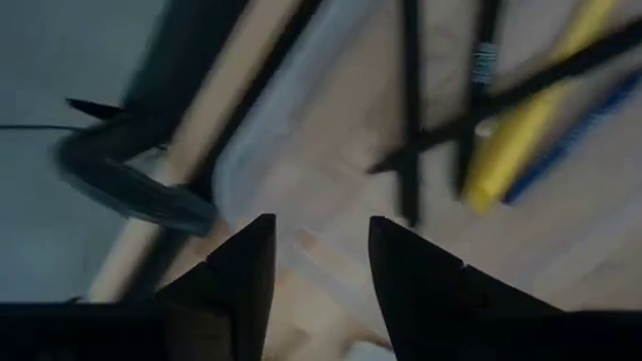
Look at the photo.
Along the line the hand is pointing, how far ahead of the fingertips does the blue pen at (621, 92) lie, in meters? 0.080 m
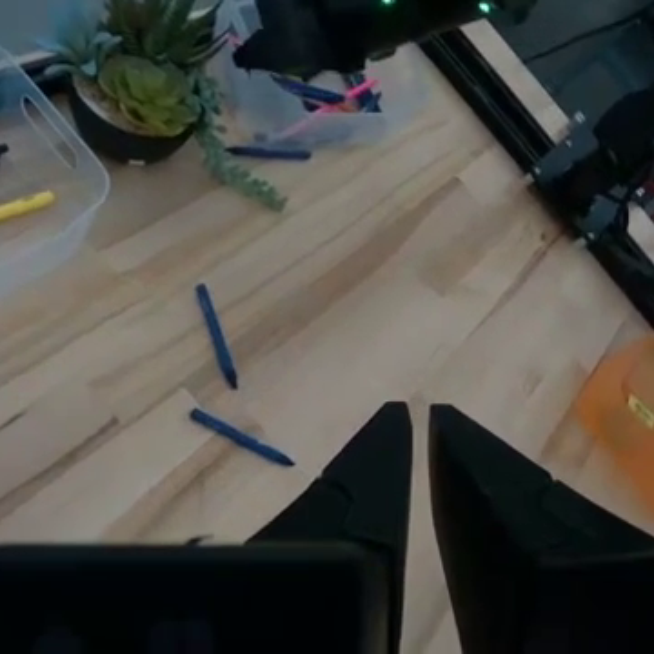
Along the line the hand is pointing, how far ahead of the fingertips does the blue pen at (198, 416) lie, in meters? 0.290 m
